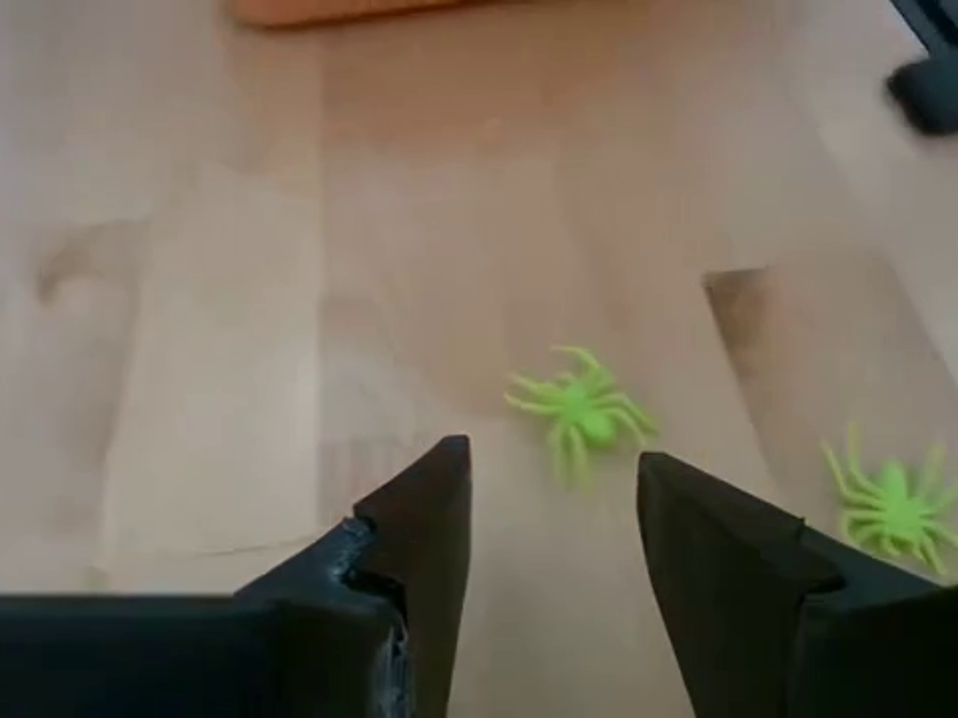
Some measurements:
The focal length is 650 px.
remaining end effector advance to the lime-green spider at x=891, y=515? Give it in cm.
Approx. 0.9cm.
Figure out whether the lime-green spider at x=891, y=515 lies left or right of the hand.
Pretty sure it's right.
